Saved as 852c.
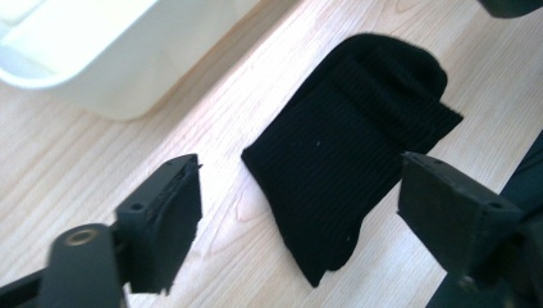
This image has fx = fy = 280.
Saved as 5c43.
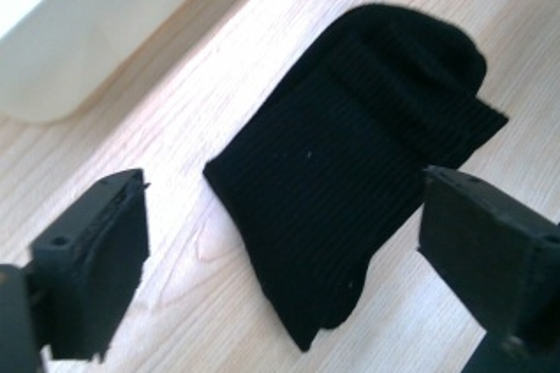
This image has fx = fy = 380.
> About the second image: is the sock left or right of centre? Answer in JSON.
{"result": "right"}
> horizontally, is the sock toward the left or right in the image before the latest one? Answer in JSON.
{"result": "right"}
